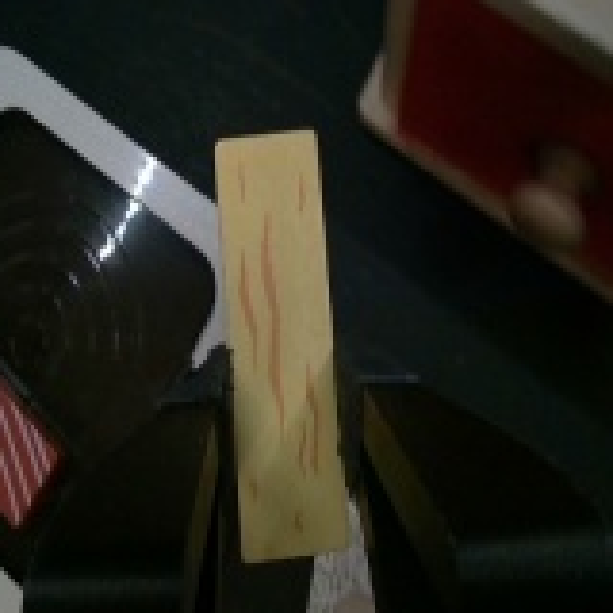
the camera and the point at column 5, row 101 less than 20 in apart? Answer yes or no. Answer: yes
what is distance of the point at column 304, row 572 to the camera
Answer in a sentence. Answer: The point at column 304, row 572 sits about 9.0 in away.
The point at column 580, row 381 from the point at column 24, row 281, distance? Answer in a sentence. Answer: They're about 8.5 in apart.
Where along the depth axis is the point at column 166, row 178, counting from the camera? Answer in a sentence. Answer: The point at column 166, row 178 sits about 9.3 in away.
